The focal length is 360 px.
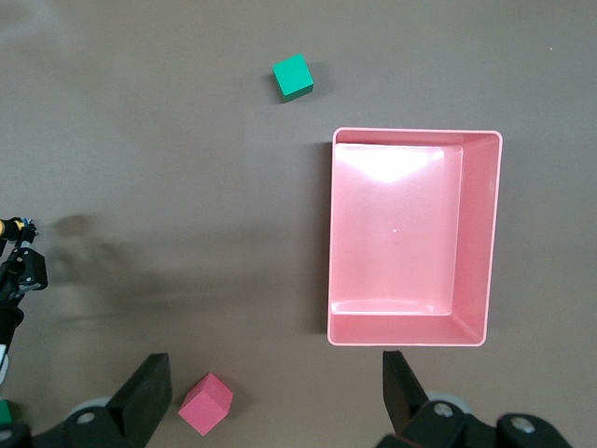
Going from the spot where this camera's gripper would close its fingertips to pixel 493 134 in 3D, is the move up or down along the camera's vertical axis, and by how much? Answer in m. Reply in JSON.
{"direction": "up", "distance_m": 0.189}

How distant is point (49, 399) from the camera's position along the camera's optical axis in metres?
0.666

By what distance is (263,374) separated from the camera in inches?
26.04

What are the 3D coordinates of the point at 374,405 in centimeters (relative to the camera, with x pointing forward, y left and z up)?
(67.0, -13.8, -33.6)

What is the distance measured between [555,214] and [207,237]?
607mm

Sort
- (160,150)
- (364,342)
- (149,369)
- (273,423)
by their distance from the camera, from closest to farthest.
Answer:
(149,369) → (364,342) → (160,150) → (273,423)

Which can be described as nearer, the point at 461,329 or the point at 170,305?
the point at 461,329

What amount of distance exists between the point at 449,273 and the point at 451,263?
19mm

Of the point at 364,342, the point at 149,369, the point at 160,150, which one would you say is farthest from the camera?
the point at 160,150

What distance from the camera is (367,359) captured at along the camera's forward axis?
65.8cm

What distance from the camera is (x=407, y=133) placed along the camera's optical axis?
20.74 inches

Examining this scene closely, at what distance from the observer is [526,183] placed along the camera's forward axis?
616 mm

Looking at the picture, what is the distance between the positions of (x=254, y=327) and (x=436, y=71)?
53.7 cm

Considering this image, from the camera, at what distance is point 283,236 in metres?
0.628

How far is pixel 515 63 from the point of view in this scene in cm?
59.0

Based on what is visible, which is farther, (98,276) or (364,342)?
(98,276)

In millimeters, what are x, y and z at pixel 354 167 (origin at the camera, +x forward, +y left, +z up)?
(610, -90, 98)

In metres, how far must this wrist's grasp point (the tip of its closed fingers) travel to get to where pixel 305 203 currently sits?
0.467

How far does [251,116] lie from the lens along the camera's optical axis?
1.971ft

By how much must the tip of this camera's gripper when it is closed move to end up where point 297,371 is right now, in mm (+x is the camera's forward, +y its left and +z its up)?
(497, -4, -209)

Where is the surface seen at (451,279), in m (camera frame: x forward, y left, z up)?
(0.637, -0.268, -0.096)

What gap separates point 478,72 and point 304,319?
51.3 centimetres

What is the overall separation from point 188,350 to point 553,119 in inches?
29.58

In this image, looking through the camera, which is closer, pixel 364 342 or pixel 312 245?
pixel 364 342

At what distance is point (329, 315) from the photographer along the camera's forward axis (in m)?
0.561

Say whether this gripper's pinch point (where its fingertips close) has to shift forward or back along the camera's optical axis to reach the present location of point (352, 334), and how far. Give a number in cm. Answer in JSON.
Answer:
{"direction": "forward", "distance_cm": 42.0}

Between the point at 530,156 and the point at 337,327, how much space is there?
43.9cm
